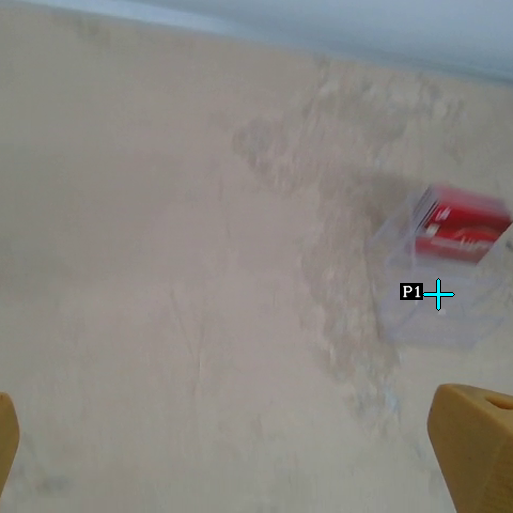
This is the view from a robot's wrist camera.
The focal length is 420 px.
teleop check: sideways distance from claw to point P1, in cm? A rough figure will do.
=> right 22 cm
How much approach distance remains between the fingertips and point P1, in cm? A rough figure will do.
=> 29 cm
